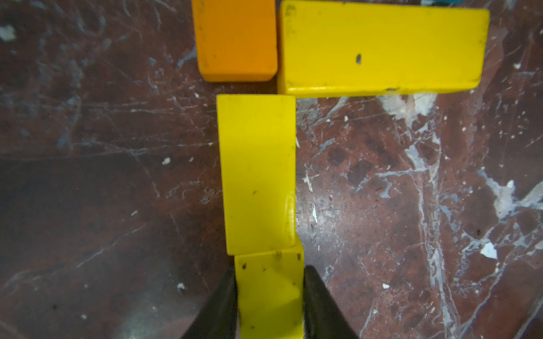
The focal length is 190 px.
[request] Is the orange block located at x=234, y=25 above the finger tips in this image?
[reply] Yep.
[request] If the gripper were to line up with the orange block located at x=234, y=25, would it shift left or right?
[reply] left
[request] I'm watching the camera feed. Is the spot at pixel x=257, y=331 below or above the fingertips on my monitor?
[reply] Below.
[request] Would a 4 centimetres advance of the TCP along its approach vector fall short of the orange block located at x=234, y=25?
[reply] Nope.
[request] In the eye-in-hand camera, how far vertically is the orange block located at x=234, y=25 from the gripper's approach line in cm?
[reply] 10 up
